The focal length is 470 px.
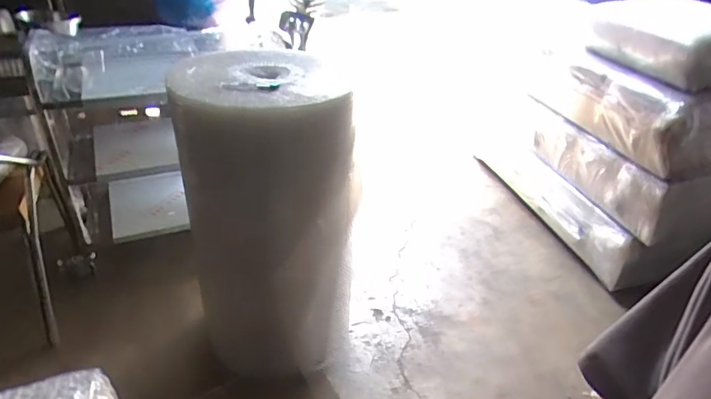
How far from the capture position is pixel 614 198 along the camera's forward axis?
1964 millimetres

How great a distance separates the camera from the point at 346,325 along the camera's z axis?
1660 millimetres

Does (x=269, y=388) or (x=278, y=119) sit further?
(x=269, y=388)

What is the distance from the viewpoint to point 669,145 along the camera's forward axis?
1.644 m

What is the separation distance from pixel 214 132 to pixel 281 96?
9.82 inches

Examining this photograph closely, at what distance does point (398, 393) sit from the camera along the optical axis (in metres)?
1.680

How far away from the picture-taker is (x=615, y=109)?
1874mm

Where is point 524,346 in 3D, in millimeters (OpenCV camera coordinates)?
(668, 583, 1872)

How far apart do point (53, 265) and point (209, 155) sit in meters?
1.044

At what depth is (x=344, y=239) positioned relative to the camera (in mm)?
1473

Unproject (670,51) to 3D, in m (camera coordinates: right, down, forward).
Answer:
(1.114, -0.524, 1.675)

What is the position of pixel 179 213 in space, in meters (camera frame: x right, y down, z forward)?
(-0.825, 0.064, 2.215)

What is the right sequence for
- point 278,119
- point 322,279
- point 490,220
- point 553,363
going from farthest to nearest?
point 490,220
point 553,363
point 322,279
point 278,119

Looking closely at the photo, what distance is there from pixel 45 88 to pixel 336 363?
4.710 ft

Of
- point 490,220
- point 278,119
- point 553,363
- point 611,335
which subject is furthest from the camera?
point 490,220

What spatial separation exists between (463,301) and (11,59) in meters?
2.322

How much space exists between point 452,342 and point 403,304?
27.1 centimetres

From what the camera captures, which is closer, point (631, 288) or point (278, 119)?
point (278, 119)

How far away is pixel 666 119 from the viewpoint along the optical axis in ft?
5.387

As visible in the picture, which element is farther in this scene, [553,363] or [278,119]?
[553,363]

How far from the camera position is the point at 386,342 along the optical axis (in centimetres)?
187.8

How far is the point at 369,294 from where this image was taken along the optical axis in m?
2.083

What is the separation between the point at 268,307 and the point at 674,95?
1565 mm
